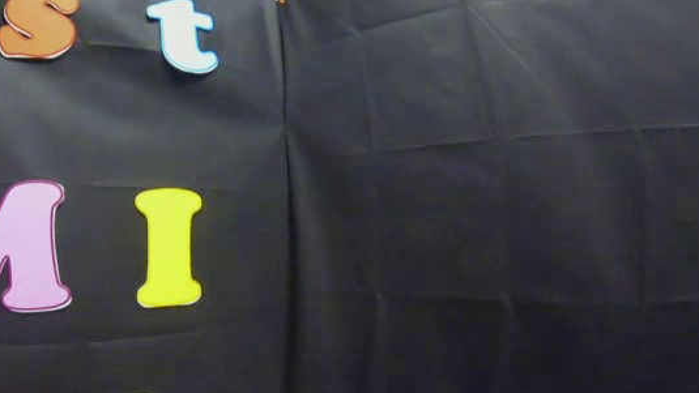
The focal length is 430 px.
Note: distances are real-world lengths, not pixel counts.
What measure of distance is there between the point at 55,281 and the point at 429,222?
2.872 feet

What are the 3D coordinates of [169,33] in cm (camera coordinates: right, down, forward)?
(-48.4, -56.4, 108.2)

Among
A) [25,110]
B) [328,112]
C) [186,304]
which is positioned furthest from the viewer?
[328,112]

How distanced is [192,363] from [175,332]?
11.2 centimetres

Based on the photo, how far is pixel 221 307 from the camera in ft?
3.377

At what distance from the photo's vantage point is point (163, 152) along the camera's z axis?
98.7 centimetres

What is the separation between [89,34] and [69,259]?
2.268ft

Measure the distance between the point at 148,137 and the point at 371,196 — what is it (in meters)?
0.598

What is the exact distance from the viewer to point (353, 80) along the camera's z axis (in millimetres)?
1198

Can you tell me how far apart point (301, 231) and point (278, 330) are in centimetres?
33.2

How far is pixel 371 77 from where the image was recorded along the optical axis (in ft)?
3.814

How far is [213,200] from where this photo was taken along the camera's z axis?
3.498 ft

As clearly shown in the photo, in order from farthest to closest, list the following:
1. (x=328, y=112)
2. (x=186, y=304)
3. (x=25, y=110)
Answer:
(x=328, y=112), (x=186, y=304), (x=25, y=110)

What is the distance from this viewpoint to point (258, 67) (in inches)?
50.98

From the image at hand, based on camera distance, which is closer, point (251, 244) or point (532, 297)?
point (532, 297)

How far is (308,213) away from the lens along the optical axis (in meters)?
1.210

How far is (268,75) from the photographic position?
1.318 metres

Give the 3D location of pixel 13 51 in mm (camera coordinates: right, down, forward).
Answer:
(-768, -443, 734)

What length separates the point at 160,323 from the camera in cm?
89.6

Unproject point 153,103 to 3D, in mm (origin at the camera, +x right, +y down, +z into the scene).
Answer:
(-493, -287, 993)

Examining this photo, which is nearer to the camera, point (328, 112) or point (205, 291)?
point (205, 291)

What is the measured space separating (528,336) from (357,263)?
0.496 meters

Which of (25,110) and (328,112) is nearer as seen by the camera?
(25,110)
